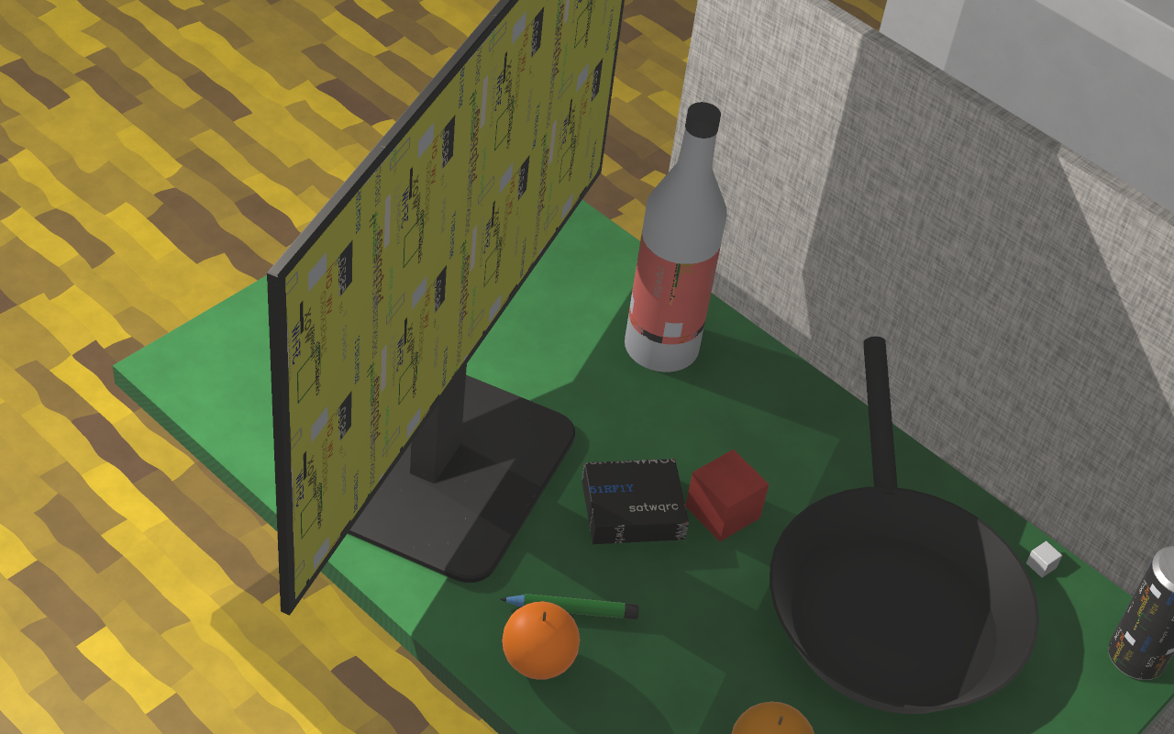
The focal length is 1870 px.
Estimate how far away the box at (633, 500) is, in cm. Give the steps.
Physical span ≈ 8.9 cm
Edges: (586, 503), (682, 498)
Apparent span = √((682 - 586)² + (503 - 498)²) = 96 px
Depth = focal length · physical span / apparent span = 1870 · 8.9 / 96 = 173.4 cm
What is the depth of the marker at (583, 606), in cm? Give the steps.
Physical span ≈ 12.2 cm
Edges: (500, 599), (638, 612)
Apparent span = √((638 - 500)² + (612 - 599)²) = 139 px
Depth = focal length · physical span / apparent span = 1870 · 12.2 / 139 = 164.1 cm
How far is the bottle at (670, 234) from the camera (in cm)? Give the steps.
Physical span ≈ 7.5 cm
Edges: (642, 229), (720, 244)
Apparent span = √((720 - 642)² + (244 - 229)²) = 79 px
Depth = focal length · physical span / apparent span = 1870 · 7.5 / 79 = 177.5 cm
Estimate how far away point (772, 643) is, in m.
1.650
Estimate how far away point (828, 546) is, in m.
1.723
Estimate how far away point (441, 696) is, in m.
2.621
